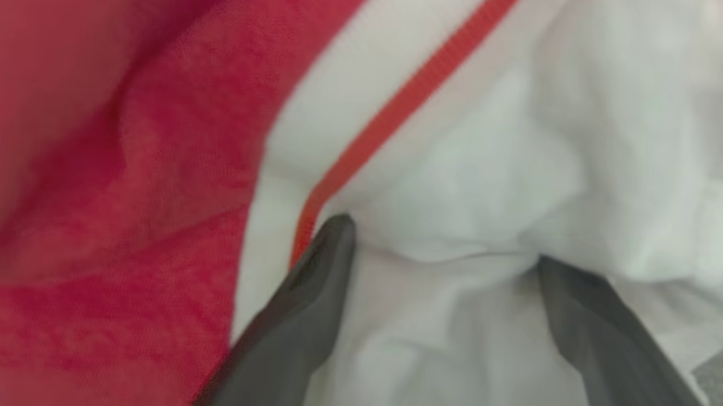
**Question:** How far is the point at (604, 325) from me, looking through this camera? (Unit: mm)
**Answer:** 73 mm

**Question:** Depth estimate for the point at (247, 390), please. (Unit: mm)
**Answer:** 70 mm

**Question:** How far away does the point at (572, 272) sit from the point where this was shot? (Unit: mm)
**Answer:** 84 mm

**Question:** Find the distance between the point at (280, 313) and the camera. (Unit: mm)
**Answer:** 81 mm

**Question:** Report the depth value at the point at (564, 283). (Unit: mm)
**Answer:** 83 mm

